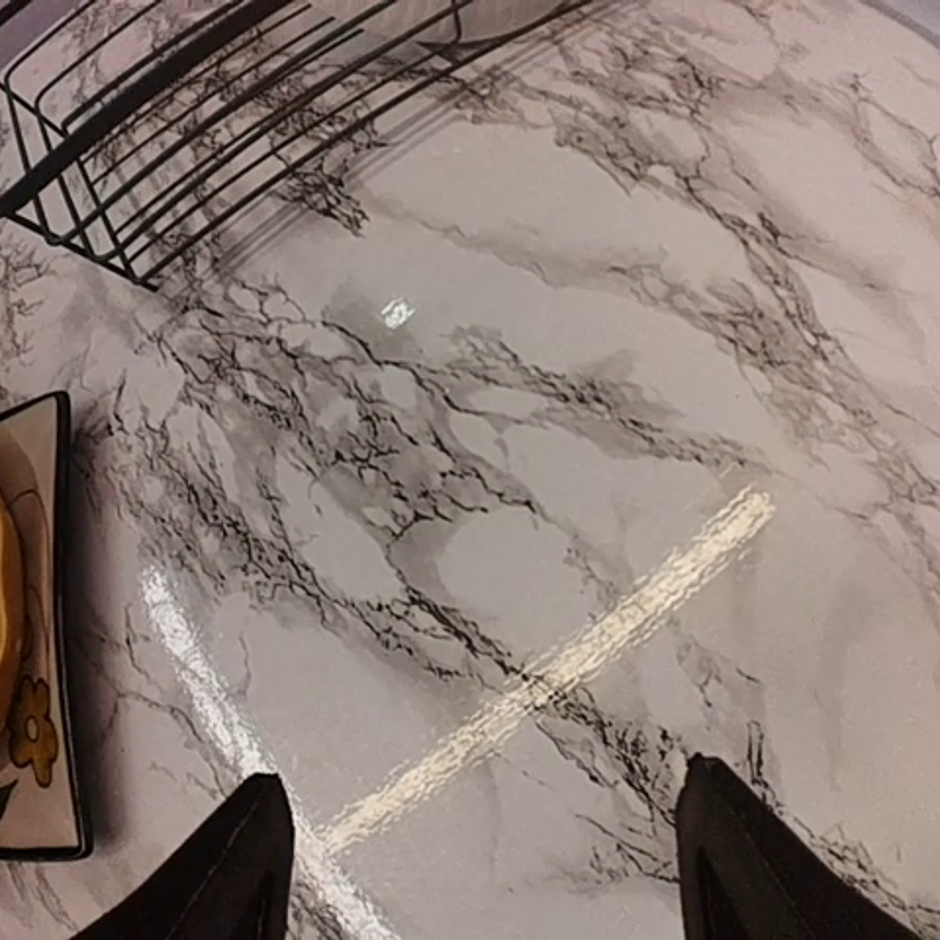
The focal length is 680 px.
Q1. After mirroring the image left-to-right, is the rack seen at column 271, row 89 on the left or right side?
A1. Right

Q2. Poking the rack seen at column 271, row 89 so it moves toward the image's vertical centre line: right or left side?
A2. Left

